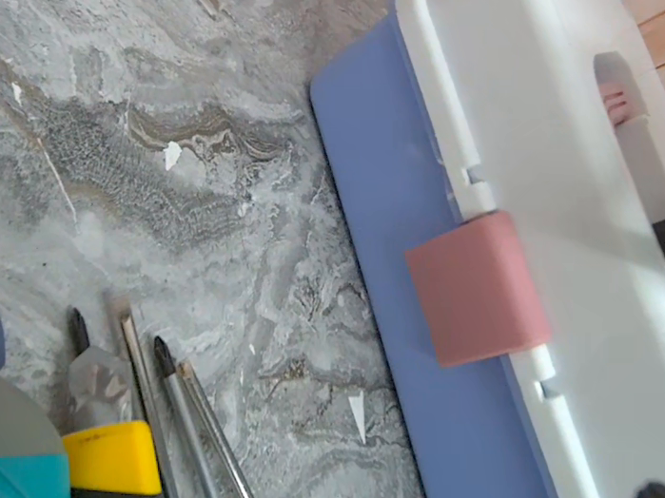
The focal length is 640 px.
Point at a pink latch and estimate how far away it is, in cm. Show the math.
Pixel: (479, 287)
Opposite edges: (422, 309), (530, 274)
Apparent size = √((530 - 422)² + (309 - 274)²) = 114 px
Physical size ≈ 4.8 cm
Distance from the camera = focal length · physical size / apparent size = 640 · 4.8 / 114 = 26.9 cm
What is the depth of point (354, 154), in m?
0.311
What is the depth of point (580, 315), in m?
0.240
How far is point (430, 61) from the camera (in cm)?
27.6
